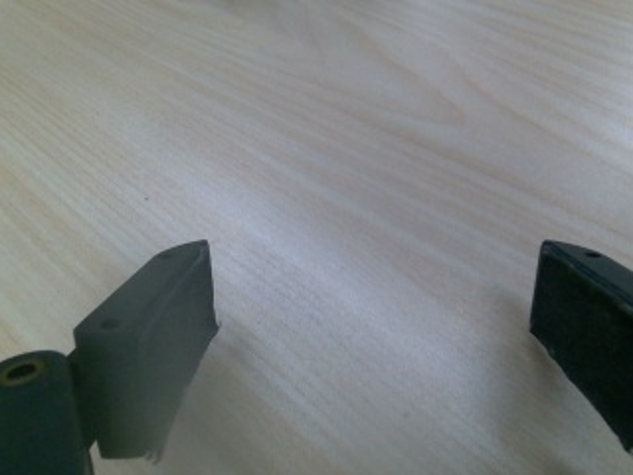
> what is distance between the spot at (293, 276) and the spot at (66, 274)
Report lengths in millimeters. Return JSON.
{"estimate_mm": 65}
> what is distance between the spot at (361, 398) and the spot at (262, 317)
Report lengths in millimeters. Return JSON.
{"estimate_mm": 33}
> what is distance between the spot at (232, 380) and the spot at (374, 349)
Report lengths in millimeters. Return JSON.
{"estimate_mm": 36}
